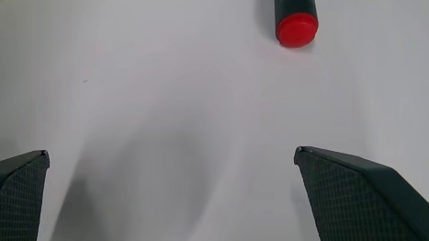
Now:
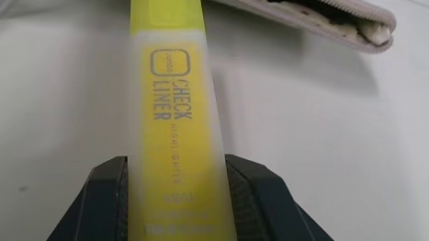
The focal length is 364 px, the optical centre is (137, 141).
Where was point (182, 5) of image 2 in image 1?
out of view
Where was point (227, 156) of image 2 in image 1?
on the gripper
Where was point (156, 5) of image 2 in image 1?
out of view
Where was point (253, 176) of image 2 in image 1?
on the gripper
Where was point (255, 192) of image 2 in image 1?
on the gripper
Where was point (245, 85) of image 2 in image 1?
out of view
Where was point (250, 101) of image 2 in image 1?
out of view
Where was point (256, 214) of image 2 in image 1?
on the gripper
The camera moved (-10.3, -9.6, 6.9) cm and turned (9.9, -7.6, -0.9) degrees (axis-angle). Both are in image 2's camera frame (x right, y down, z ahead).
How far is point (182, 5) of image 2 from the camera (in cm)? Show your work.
In image 1: out of view, so can't triangulate
Depth by eye ≈ 12.4 cm
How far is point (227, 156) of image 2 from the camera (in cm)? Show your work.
In image 1: it moves with the camera, so can't triangulate
Depth by eye ≈ 9.4 cm
